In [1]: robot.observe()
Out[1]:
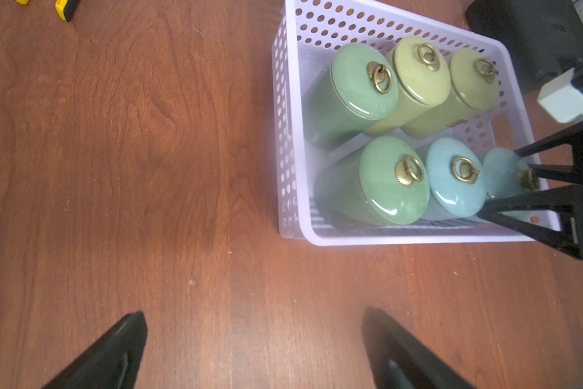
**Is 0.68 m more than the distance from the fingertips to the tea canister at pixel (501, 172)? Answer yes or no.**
Yes

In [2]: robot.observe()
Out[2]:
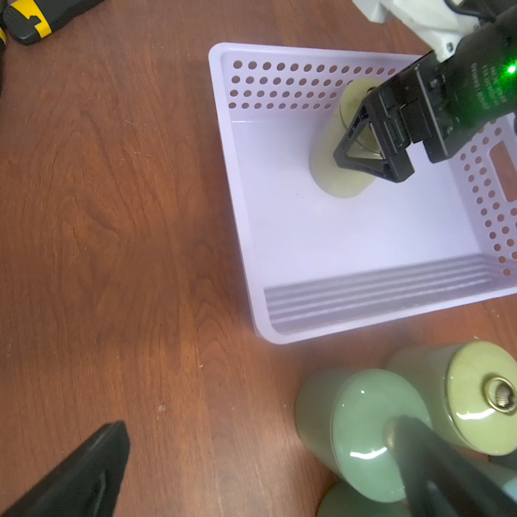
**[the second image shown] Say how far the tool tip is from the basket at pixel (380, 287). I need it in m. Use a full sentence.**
From the fingertips, the distance to the basket at pixel (380, 287) comes to 0.267 m.

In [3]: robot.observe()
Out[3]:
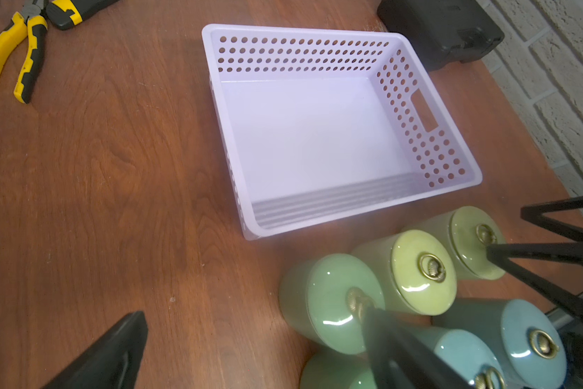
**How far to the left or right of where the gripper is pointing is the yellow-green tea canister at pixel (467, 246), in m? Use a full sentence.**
Relative to the jaws, the side-to-side position of the yellow-green tea canister at pixel (467, 246) is 0.244 m to the right.

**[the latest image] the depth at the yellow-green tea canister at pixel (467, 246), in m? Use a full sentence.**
The image puts the yellow-green tea canister at pixel (467, 246) at a depth of 0.271 m.

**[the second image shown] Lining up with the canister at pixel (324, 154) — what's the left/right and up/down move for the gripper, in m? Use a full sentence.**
The lateral and vertical move bringing the gripper in line with the canister at pixel (324, 154) is 0.066 m to the right and 0.045 m up.

